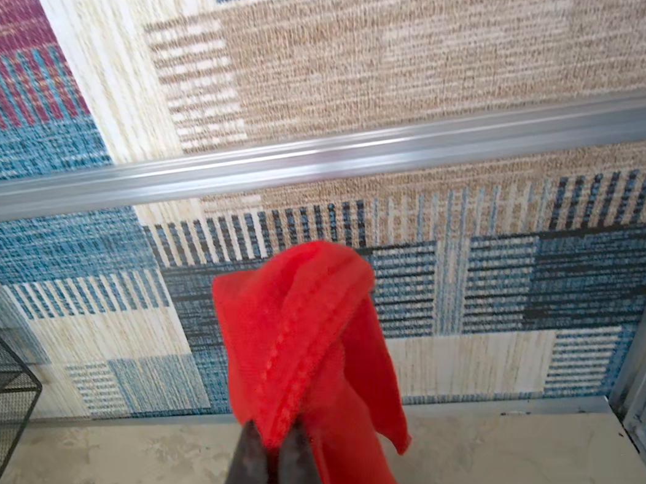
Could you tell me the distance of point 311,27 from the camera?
0.326m

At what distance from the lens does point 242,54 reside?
335mm

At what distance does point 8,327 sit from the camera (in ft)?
1.742

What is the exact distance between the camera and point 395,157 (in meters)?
0.367

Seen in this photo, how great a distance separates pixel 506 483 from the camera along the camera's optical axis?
530mm

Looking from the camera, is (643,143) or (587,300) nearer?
(643,143)

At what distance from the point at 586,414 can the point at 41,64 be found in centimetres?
71.8

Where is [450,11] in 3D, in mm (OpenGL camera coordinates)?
(97, 169, -326)

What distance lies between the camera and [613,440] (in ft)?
1.840

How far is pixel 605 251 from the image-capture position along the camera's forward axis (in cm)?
48.4

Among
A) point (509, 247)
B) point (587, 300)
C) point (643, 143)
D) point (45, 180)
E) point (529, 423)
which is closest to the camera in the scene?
point (45, 180)

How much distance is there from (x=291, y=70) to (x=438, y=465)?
0.470m

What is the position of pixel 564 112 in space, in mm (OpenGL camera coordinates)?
(191, 100, -357)

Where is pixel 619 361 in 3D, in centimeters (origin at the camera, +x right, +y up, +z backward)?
(36.6, -13.7, -58.5)

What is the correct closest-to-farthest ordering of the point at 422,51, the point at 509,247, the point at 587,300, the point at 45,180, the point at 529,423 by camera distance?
1. the point at 422,51
2. the point at 45,180
3. the point at 509,247
4. the point at 587,300
5. the point at 529,423

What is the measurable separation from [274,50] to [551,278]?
0.388 m

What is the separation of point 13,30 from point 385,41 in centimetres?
31.0

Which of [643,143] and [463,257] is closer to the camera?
[643,143]

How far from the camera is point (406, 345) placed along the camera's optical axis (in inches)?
22.38

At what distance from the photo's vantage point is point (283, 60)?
34.0 cm

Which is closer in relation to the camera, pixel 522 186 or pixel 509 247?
pixel 522 186

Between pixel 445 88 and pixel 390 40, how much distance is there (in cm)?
6.4

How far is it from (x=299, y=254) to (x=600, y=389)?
0.647 meters
